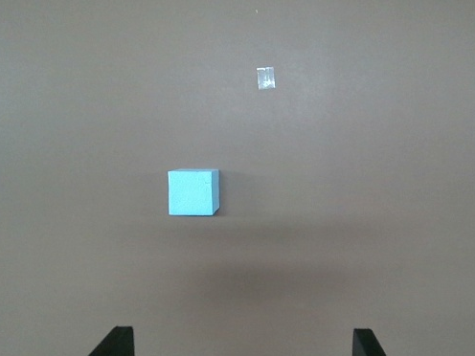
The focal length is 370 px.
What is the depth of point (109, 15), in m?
0.523
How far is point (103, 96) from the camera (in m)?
0.542
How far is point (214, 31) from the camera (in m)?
0.523
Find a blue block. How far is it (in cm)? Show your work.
Pixel: (192, 192)
Opposite edges: (193, 169), (193, 215)
Size in pixels = 215 - 169 = 46 px
Real size: about 6.2 cm
Depth = focal length * real size / size in pixels = 370 * 6.2 / 46 = 49.9 cm
